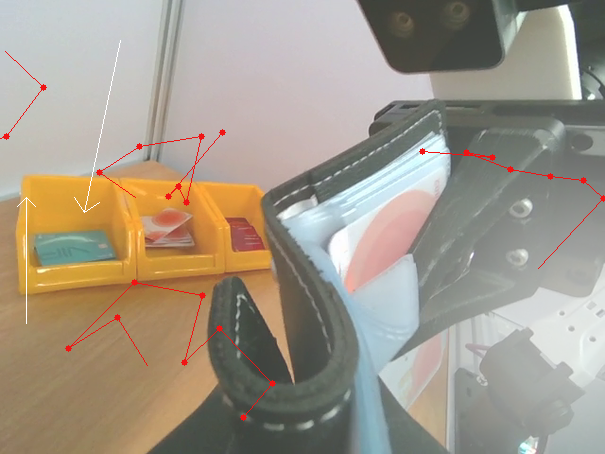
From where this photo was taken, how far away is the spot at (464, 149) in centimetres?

~13.0 cm

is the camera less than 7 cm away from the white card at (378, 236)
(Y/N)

N

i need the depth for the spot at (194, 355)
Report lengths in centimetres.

~43.1 cm

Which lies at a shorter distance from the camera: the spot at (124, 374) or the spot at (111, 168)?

the spot at (124, 374)

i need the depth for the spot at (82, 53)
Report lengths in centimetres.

~60.5 cm

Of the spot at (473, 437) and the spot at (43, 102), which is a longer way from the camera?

the spot at (43, 102)

